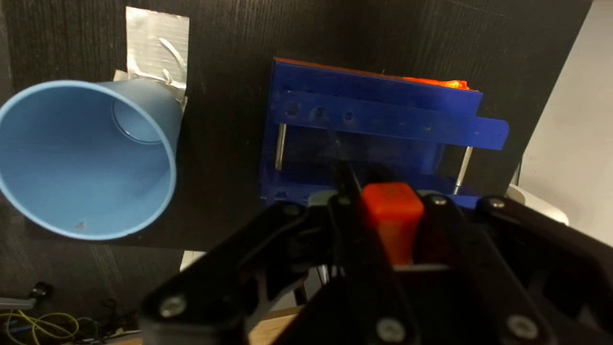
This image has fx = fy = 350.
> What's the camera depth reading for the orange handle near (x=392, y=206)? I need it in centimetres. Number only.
12.4
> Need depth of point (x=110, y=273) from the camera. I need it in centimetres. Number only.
136.5
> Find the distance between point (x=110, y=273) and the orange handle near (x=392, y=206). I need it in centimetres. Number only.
152.1
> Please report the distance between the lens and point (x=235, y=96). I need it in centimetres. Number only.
32.0
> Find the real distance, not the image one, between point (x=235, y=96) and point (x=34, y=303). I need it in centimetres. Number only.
152.6
